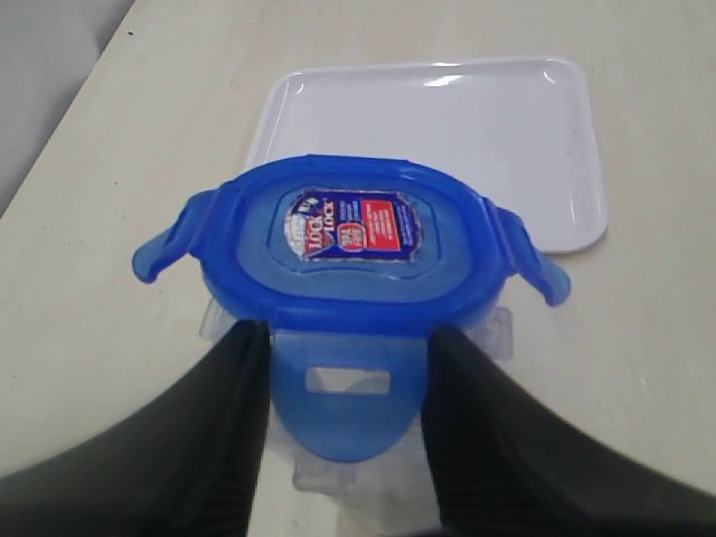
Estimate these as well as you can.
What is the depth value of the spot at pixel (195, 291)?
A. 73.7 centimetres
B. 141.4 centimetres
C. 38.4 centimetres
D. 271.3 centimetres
C

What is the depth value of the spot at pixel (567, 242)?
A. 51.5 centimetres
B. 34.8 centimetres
B

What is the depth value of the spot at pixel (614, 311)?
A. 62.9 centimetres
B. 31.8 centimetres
B

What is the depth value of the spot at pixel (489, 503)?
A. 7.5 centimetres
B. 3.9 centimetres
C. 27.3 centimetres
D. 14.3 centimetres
A

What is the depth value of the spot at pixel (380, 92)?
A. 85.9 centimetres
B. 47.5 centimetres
B

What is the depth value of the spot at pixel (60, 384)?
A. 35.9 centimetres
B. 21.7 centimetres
A

